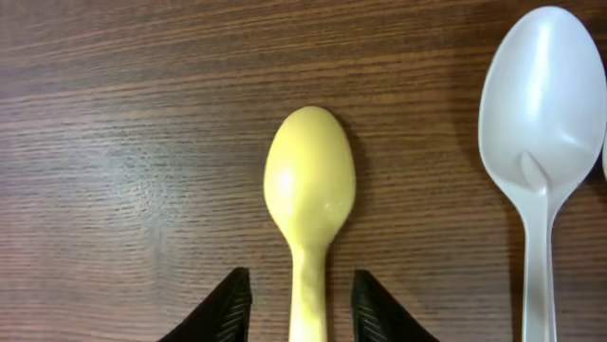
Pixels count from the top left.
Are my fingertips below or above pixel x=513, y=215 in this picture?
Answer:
Below
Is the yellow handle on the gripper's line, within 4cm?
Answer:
Yes
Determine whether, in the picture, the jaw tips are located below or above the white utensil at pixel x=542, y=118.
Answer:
Below
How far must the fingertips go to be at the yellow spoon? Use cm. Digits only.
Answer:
3.4
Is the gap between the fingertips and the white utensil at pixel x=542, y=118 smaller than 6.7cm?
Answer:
No
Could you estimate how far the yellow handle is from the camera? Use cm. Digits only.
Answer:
11.0
